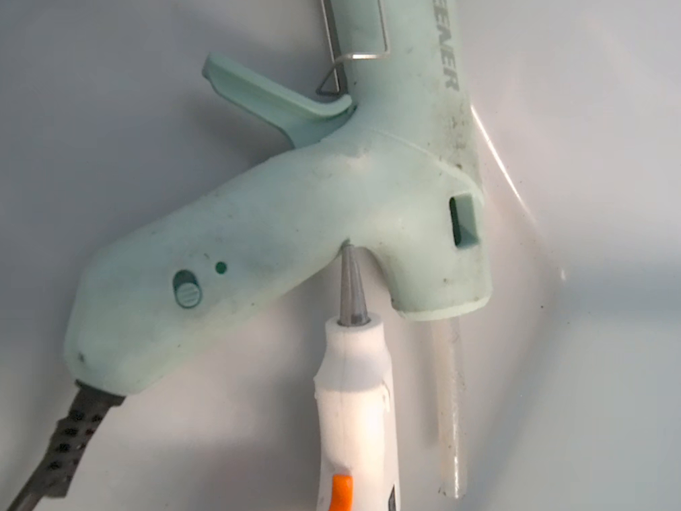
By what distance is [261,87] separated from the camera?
13.5 cm

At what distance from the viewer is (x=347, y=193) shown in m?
0.133

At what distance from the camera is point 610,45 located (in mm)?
149

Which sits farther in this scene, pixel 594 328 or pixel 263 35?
pixel 594 328

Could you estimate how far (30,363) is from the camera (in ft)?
0.395

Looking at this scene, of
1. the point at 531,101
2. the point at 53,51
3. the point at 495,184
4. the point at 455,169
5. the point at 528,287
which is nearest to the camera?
the point at 53,51

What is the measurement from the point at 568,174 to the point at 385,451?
0.134 meters

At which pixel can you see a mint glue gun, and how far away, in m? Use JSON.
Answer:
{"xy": [339, 200], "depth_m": 0.132}

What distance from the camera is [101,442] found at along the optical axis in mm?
130

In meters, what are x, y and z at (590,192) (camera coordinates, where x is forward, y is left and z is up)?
(0.192, -0.107, 0.025)

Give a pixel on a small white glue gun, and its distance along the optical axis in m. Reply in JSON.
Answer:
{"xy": [359, 466], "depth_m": 0.129}

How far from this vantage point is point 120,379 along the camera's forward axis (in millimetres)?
111

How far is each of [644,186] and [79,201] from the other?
198mm

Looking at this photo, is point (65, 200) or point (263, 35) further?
point (263, 35)

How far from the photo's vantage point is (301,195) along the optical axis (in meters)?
0.129

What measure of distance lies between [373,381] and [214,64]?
9.6cm

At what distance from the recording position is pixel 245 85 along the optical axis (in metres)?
0.135

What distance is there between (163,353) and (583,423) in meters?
0.191

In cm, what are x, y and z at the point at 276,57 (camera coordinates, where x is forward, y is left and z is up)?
(15.5, 2.1, 6.2)
